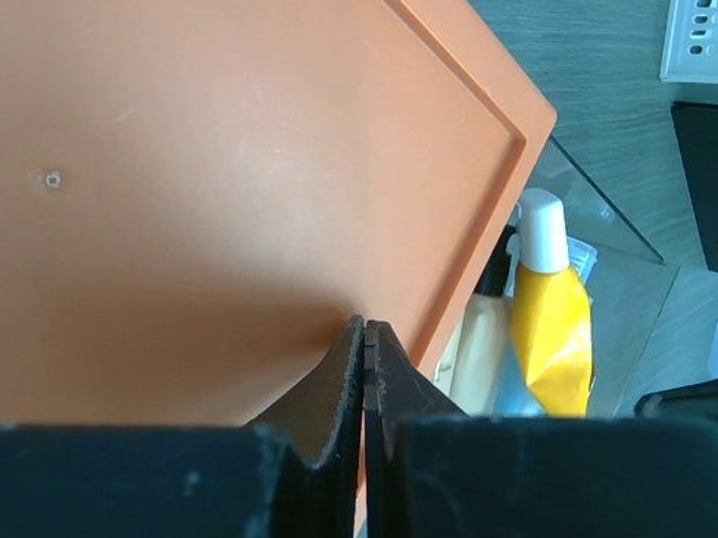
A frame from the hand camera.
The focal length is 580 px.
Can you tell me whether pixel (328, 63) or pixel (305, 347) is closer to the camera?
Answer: Pixel (328, 63) is nearer.
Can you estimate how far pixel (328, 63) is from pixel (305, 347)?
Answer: Around 2.6 in.
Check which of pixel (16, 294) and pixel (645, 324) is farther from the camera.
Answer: Pixel (645, 324), I'd say.
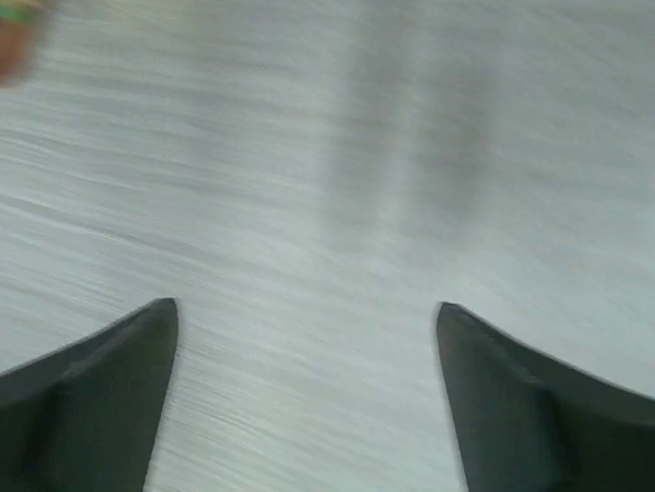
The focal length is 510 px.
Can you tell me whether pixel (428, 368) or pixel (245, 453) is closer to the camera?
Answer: Pixel (428, 368) is nearer.
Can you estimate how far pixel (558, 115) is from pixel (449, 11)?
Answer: Around 2.5 in.
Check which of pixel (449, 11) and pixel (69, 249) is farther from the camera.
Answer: Pixel (69, 249), I'd say.
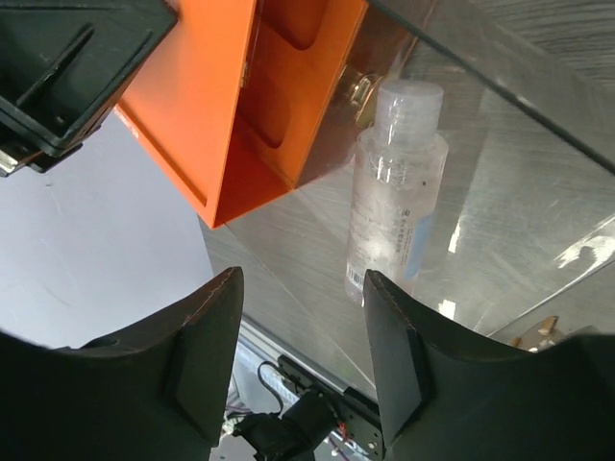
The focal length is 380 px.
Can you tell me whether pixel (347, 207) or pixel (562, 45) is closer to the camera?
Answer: Pixel (562, 45) is nearer.
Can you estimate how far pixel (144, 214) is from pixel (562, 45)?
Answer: Around 21.8 in.
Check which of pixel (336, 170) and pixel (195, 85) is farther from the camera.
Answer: Pixel (336, 170), I'd say.
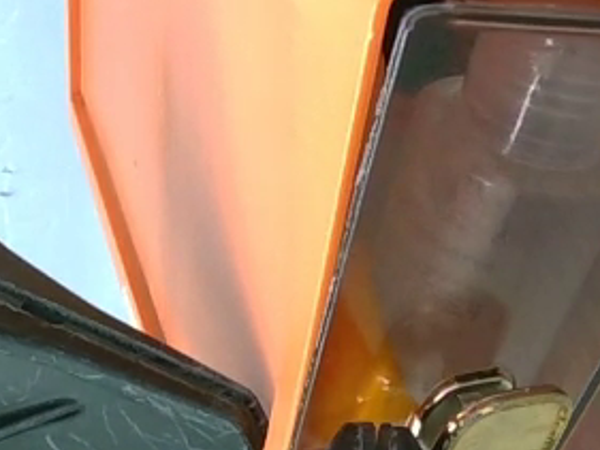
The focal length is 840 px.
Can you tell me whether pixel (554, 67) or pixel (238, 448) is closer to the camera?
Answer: Pixel (554, 67) is nearer.
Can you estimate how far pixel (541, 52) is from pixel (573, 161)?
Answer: Around 0.9 in.
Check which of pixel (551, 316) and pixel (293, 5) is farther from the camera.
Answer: Pixel (551, 316), I'd say.
